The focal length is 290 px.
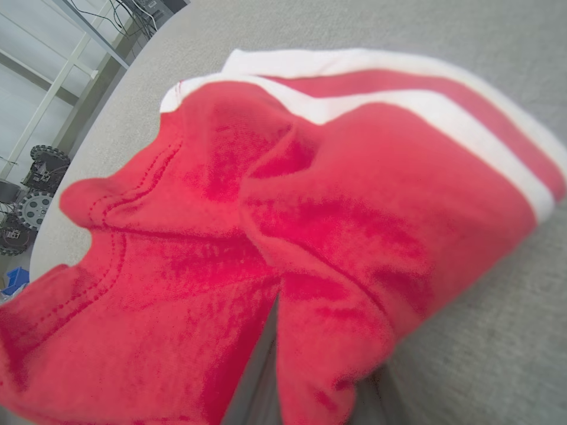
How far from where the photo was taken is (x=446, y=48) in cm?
10.6

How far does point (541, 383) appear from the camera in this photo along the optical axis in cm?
5.3

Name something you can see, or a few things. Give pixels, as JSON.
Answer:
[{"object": "red garment", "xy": [319, 206]}]

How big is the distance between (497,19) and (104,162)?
0.352 m

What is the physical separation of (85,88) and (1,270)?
1123mm

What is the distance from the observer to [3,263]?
4.744 feet

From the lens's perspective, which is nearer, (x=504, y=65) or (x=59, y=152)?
(x=504, y=65)

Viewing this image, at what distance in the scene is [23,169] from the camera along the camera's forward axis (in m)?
1.740

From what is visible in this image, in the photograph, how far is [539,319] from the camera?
0.058m

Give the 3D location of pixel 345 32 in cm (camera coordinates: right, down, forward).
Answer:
(3.2, -9.1, 15.2)

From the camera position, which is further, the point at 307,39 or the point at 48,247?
the point at 48,247

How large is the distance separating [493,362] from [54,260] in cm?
38.8

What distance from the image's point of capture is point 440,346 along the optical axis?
6.8 cm

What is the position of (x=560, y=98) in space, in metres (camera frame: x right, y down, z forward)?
(0.077, -0.032, 0.075)

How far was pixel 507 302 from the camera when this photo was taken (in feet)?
0.208

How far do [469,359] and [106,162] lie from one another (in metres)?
0.358

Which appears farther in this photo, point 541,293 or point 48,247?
point 48,247

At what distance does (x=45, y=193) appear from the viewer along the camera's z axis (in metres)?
1.359
